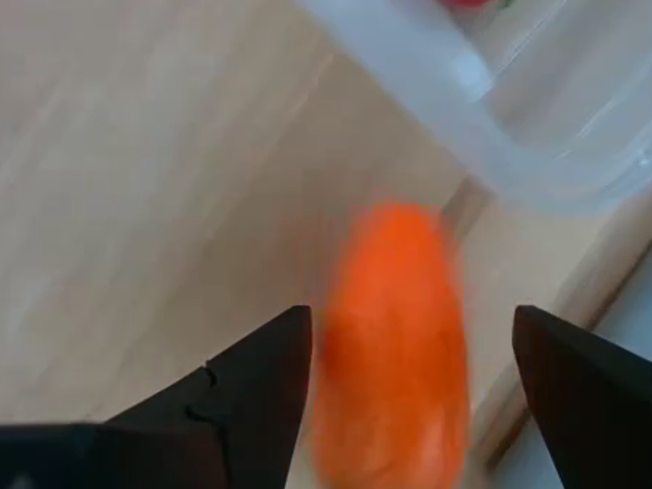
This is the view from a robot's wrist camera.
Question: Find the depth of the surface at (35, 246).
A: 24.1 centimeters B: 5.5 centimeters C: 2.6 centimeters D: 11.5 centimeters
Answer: D

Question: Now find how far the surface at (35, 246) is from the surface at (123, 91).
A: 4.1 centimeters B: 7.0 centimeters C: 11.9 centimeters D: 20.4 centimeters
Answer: A

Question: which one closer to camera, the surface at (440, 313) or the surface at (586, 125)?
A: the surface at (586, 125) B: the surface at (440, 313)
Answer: B

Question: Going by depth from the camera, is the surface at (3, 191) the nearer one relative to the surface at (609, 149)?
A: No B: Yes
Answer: B

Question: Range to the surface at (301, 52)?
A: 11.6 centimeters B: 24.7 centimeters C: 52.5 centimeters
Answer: A

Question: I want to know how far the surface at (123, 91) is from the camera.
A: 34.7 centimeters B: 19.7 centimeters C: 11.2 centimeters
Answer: C

